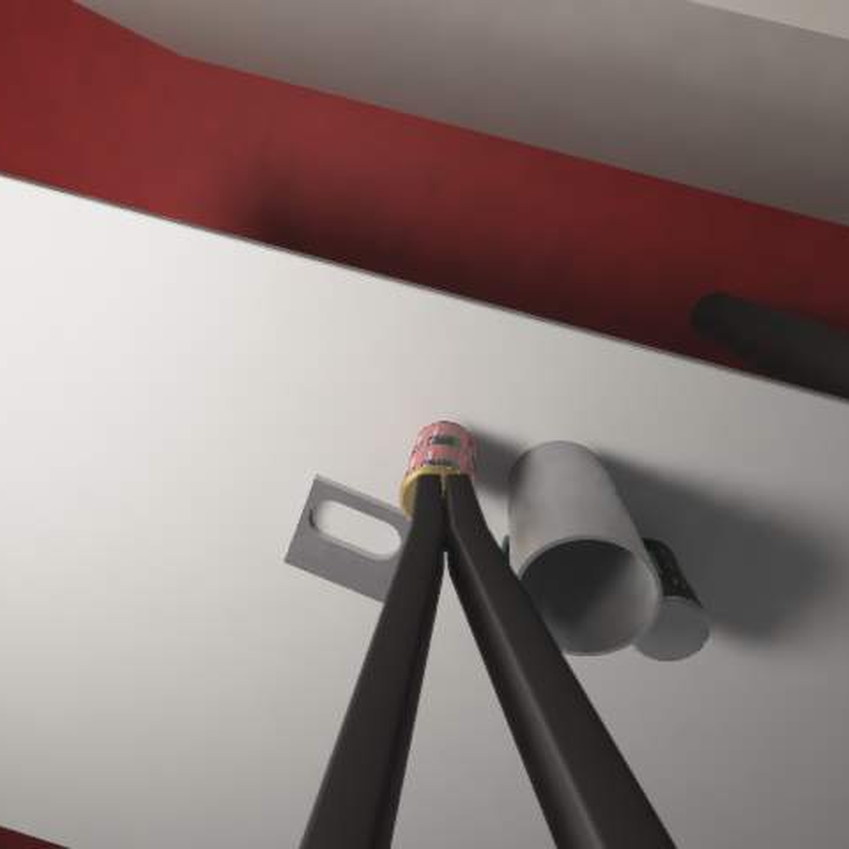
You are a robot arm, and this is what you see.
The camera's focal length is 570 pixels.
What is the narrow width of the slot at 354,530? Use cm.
5.2 centimeters
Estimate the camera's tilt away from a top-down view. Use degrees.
21°
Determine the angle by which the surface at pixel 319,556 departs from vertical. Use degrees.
90°
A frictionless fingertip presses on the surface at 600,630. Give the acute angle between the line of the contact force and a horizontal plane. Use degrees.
0°
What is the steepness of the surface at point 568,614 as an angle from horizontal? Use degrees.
90°
